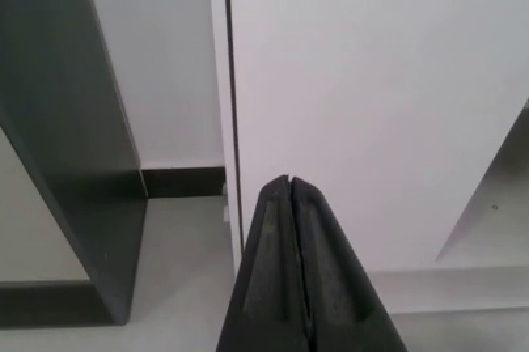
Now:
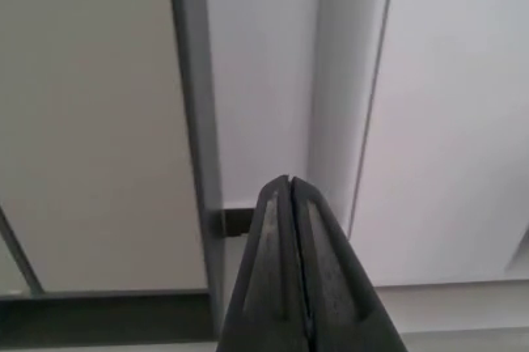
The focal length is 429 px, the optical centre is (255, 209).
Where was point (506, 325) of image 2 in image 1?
[438, 309]
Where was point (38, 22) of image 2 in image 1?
out of view
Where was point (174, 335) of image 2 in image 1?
[72, 319]
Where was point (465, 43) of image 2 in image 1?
[350, 1]
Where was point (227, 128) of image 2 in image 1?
[125, 81]
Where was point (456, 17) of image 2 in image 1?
out of view
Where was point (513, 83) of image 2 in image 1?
[426, 55]
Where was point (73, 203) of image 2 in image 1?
out of view
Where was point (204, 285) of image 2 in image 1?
[85, 277]
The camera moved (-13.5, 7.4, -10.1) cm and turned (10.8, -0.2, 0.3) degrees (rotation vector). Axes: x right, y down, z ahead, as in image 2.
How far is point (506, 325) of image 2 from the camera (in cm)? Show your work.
Match in image 1: (438, 309)
Lens distortion: small
Without the rotation = (438, 309) rotated by (-10.8, 0.2, -0.3) degrees = (453, 398)
Parallax in y = 398 - 325 = 73 px
Pixels from centre = 398 - 209 = 189 px
Depth = (focal length · move down - pixels from centre · move ahead) / parallax = (429 · 7.4 - 189 · (-10.1)) / 73 = (3174.6 - (-1908.9)) / 73 = 5083.5 / 73 = 69.6 cm
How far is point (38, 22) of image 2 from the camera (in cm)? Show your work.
Match in image 1: out of view, so can't triangulate
Depth ≈ 36.8 cm
